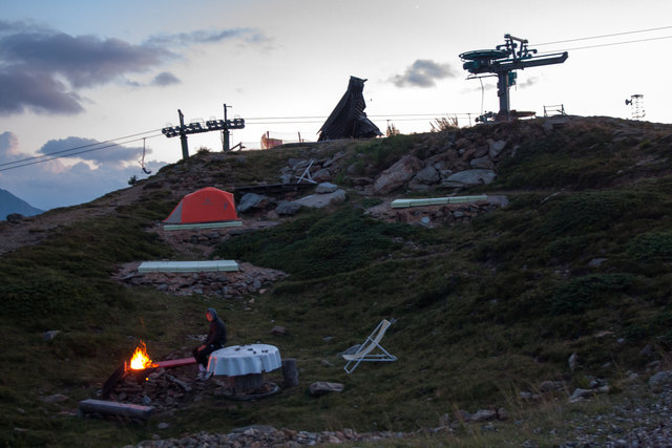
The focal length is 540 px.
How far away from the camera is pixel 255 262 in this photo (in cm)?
1769

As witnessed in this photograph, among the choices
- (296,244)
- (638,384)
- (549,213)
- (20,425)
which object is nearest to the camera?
(638,384)

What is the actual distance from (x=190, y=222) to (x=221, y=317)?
9391 mm

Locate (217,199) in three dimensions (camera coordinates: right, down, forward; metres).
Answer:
(-4.87, -1.00, 22.20)

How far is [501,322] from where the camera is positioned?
958 cm

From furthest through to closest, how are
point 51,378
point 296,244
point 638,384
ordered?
point 296,244 > point 51,378 > point 638,384

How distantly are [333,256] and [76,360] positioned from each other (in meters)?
8.41

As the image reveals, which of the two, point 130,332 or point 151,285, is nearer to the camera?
point 130,332

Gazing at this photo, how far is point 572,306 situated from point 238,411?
5532mm

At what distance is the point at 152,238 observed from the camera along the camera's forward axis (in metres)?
19.9

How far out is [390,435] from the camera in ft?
20.6

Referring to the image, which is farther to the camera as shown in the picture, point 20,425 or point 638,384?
point 20,425

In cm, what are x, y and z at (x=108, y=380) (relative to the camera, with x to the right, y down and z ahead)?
(-362, 249, 858)

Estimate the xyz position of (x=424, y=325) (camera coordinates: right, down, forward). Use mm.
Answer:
(1775, 2038, 10773)

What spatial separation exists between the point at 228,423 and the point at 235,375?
2.90 ft

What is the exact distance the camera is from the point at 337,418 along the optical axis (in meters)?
7.30

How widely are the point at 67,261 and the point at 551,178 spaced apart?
15.9 metres

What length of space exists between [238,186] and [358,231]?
1046 centimetres

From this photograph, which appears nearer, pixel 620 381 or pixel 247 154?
pixel 620 381

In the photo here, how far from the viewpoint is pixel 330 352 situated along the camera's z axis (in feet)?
36.4

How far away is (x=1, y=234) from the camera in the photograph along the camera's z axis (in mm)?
17641

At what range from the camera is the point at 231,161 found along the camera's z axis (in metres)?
30.3

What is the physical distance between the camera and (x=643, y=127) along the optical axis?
2189 centimetres
